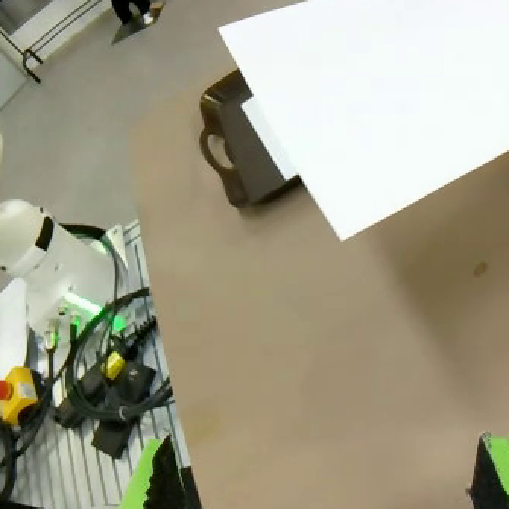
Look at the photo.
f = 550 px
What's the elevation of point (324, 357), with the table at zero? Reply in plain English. Relative to the table, the height of point (324, 357) is 0.0 cm.
